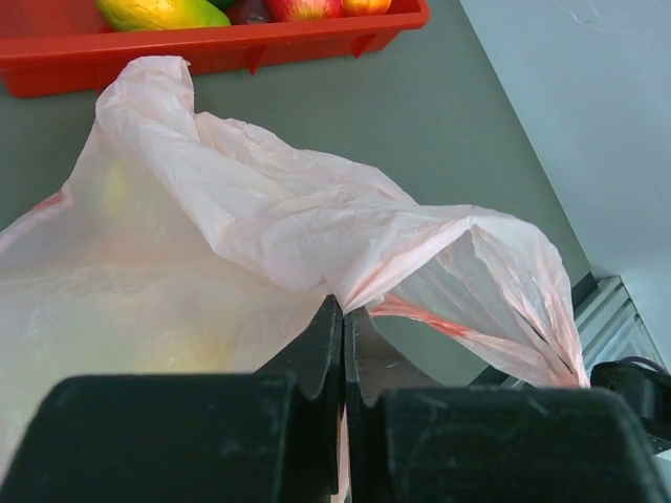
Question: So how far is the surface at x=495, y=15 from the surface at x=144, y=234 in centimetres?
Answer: 65.8 cm

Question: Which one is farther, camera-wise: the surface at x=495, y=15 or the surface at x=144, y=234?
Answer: The surface at x=495, y=15

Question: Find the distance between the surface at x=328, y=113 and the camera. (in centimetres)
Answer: 46.2 cm

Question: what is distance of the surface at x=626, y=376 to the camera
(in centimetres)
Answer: 40.4 cm

